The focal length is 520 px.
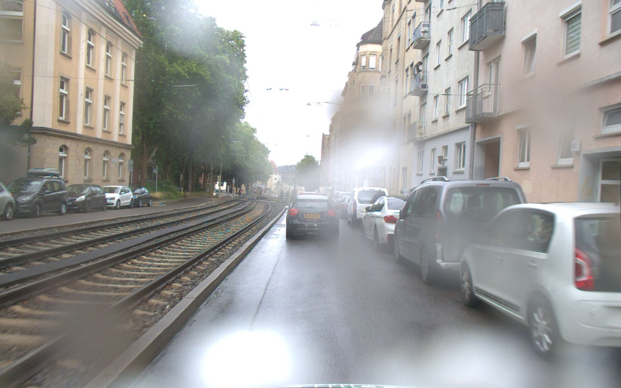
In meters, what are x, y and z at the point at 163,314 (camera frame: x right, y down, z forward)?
(-1.84, 1.43, 6.34)

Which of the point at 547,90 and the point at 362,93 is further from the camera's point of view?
the point at 362,93

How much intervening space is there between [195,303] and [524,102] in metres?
13.5

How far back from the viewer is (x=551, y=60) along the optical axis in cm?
1509

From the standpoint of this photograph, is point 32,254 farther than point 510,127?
No

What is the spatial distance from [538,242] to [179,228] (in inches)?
579

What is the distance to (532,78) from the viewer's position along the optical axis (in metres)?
16.3

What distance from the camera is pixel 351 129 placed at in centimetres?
7614

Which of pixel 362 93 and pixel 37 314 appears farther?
pixel 362 93

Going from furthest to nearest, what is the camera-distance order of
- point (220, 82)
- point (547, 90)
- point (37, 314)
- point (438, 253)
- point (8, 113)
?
point (220, 82) → point (8, 113) → point (547, 90) → point (438, 253) → point (37, 314)

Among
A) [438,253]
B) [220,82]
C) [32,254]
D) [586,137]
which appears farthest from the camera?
[220,82]

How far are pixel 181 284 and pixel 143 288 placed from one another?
1144mm

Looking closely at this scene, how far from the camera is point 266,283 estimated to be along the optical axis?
351 inches

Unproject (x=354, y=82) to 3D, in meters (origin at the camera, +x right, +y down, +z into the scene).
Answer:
(5.84, -15.59, 78.71)

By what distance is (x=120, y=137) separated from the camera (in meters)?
45.4

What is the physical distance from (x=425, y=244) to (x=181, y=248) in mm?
7170

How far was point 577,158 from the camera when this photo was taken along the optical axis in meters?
13.4

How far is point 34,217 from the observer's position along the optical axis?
2244cm

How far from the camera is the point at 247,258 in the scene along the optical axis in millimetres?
11908

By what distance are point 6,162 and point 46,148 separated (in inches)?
89.7

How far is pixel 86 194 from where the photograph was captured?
28158mm

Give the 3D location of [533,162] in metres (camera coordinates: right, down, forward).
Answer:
(6.68, -0.82, 16.00)

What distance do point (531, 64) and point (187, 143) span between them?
66.6 metres
